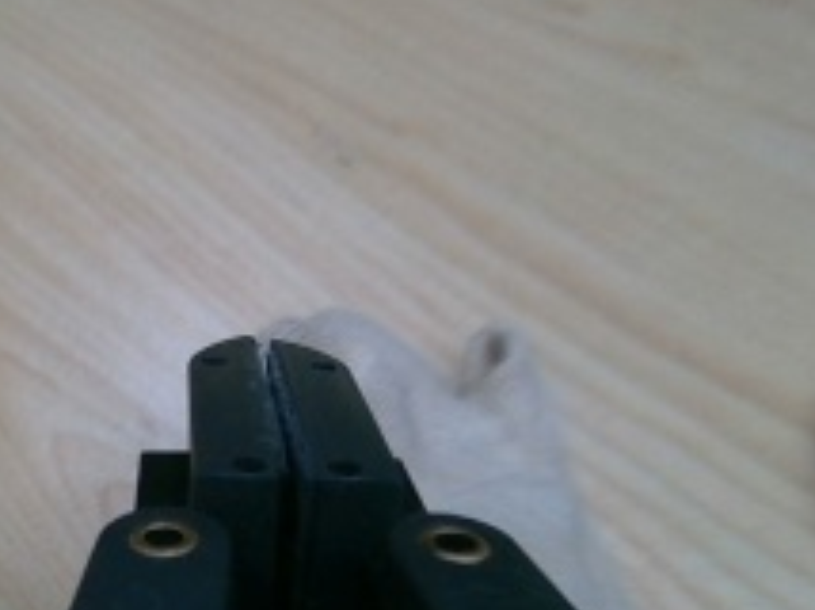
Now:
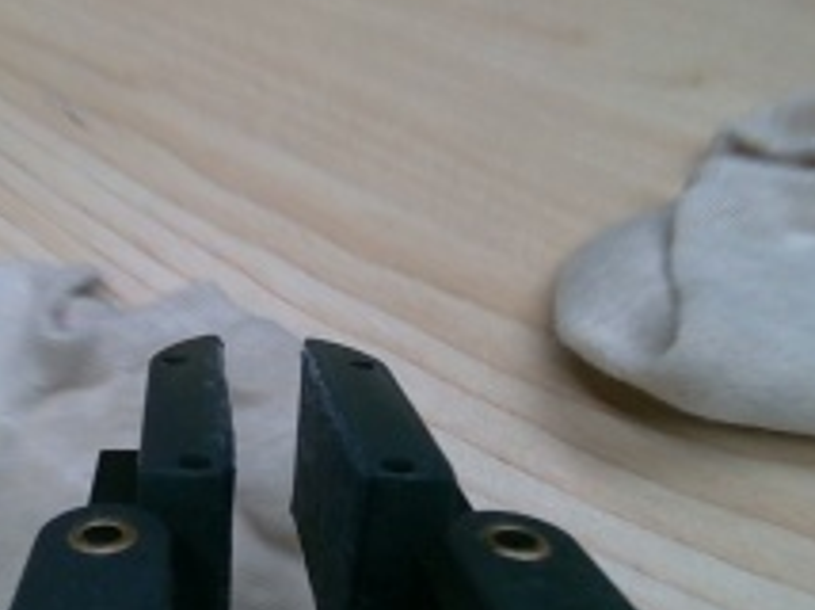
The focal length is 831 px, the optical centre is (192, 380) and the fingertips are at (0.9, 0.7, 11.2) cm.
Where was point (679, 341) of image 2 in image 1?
out of view
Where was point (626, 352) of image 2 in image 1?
out of view
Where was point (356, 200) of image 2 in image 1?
[629, 281]
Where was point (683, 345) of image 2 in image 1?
out of view
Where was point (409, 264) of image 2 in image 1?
[688, 356]
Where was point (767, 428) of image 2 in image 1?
out of view
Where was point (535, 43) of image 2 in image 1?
[798, 138]
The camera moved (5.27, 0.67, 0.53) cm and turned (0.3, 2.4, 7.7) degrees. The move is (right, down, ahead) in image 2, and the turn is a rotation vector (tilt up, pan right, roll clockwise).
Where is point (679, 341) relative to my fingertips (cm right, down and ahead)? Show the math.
In image 1: out of view, so can't triangulate
Depth by eye ≈ 14.0 cm
Right of the camera = (x - centre x) * depth / focal length = (679 - 192) * 14.0 / 831 = 8.2 cm
Down from the camera = (y - centre y) * depth / focal length = (341 - 380) * 14.0 / 831 = -0.7 cm
Offset = (right, down, depth) - fingertips = (8.2, -0.7, 14.0) - (0.9, 0.7, 11.2) = (7.3, -1.4, 2.8) cm
Would closing now pinch that exact spot? no
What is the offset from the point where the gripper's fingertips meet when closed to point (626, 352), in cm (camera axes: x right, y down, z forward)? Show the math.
In image 1: out of view, so can't triangulate
Depth by eye ≈ 14.5 cm
Right of the camera = (x - centre x) * depth / focal length = (626 - 192) * 14.5 / 831 = 7.6 cm
Down from the camera = (y - centre y) * depth / focal length = (352 - 380) * 14.5 / 831 = -0.5 cm
Offset = (right, down, depth) - fingertips = (7.6, -0.5, 14.5) - (0.9, 0.7, 11.2) = (6.7, -1.2, 3.3) cm
Would closing now pinch that exact spot? no
